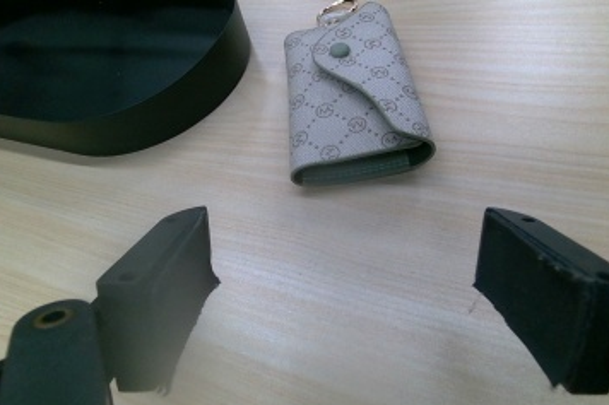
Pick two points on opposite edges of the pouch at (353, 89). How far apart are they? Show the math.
Physical size ~ 6.0 cm
Endpoints: (290, 98), (413, 82)
Size in pixels = sqrt((413 - 290)**2 + (98 - 82)**2) = 124 px
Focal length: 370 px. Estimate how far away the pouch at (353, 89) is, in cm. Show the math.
Depth = focal length * physical size / size in pixels = 370 * 6.0 / 124 = 17.9 cm
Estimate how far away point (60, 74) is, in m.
0.274
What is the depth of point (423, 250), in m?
0.153
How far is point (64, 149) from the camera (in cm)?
22.4
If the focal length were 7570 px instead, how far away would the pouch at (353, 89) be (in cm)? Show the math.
Depth = focal length * physical size / size in pixels = 7570 * 6.0 / 124 = 366.3 cm
